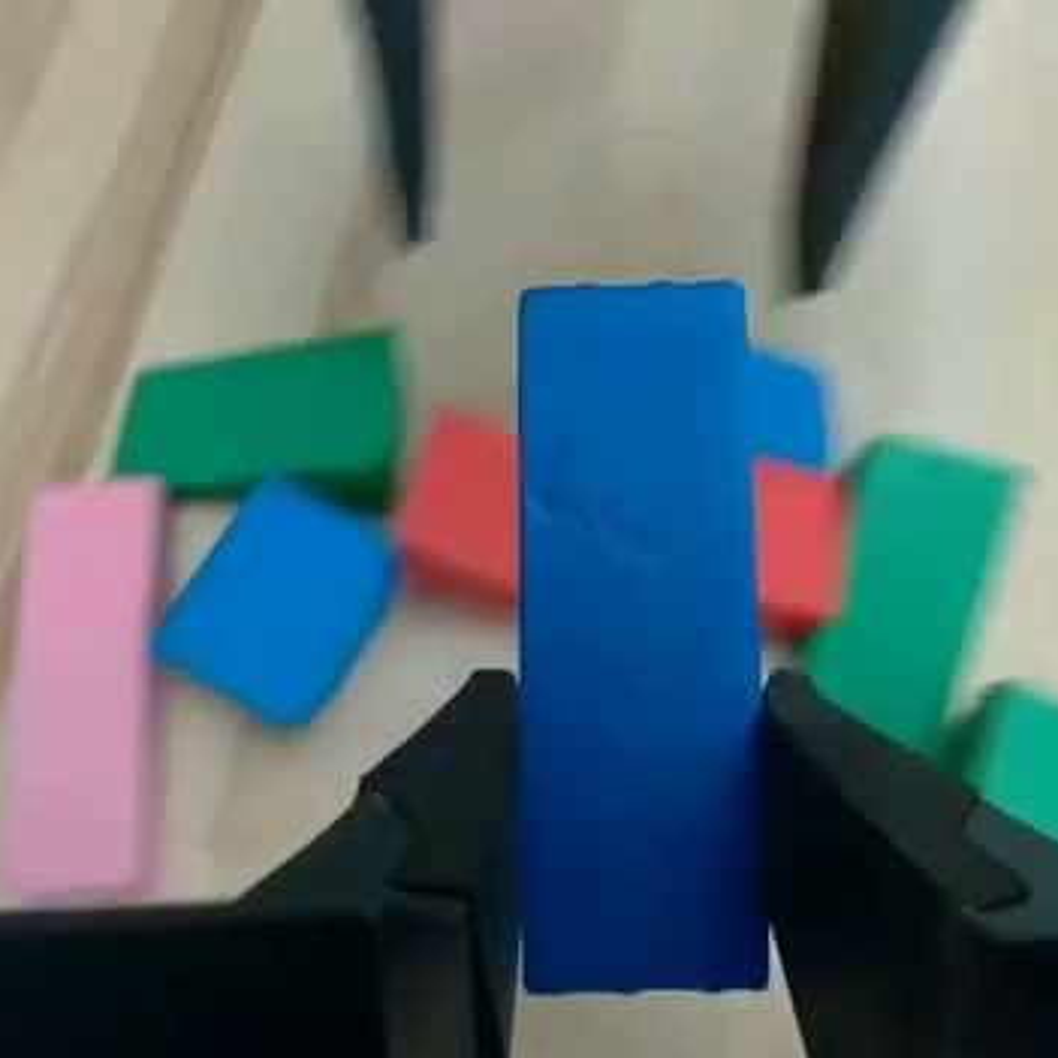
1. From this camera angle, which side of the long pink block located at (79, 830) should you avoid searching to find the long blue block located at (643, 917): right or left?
left
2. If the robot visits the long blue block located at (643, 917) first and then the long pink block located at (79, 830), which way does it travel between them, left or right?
left
